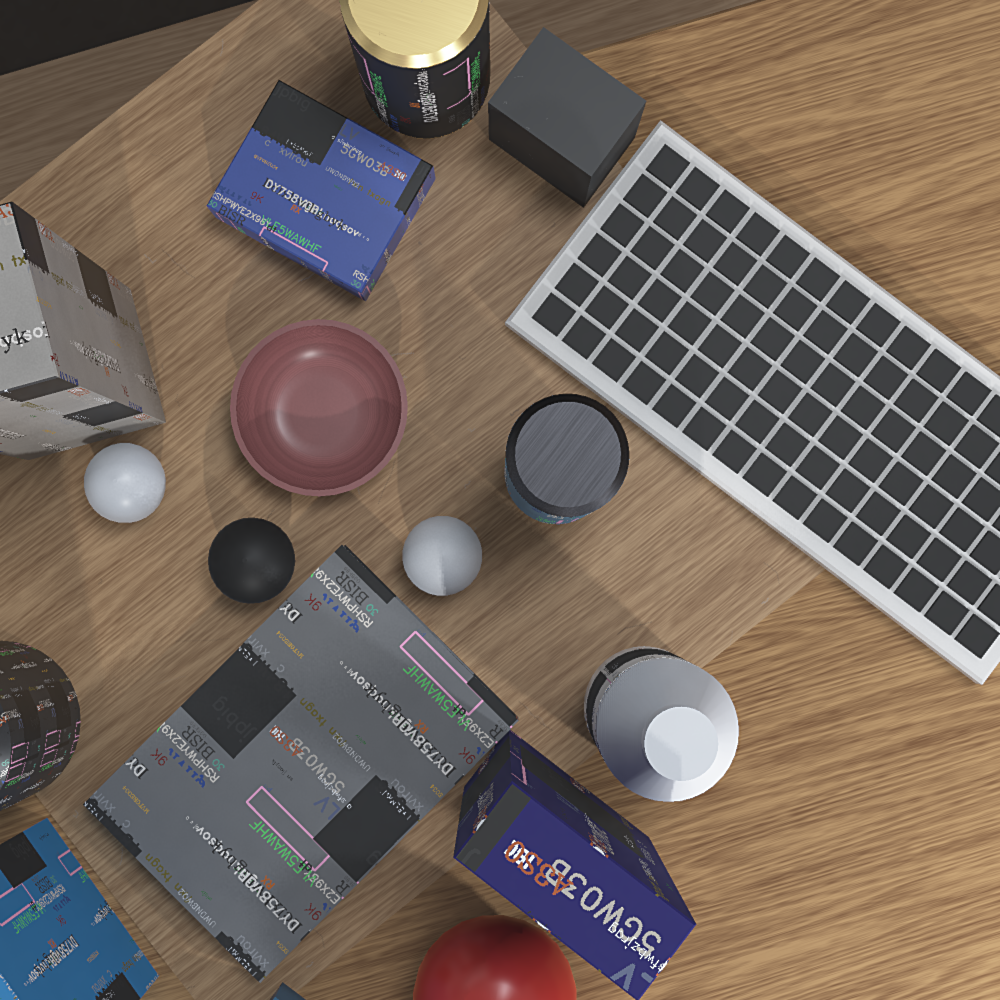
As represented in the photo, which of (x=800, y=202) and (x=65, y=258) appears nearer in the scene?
(x=65, y=258)

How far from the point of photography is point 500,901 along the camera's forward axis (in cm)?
78.0

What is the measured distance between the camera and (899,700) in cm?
78.4

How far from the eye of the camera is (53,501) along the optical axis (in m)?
0.787

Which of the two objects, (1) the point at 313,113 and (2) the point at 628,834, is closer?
(2) the point at 628,834

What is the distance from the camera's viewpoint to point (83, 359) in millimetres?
645

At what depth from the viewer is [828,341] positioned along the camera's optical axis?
0.774m

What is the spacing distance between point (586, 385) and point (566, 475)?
0.138m

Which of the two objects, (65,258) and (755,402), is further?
(755,402)

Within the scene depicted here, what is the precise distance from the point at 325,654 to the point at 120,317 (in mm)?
193

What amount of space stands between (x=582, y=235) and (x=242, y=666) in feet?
0.904

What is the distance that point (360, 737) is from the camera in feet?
2.508

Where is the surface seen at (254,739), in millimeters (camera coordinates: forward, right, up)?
(764, -122, -119)

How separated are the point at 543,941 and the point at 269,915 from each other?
0.451 feet

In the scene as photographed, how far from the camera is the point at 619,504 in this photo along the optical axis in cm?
78.7

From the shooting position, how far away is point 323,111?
0.767 m

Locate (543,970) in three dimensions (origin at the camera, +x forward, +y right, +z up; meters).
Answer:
(0.719, 0.020, -0.220)
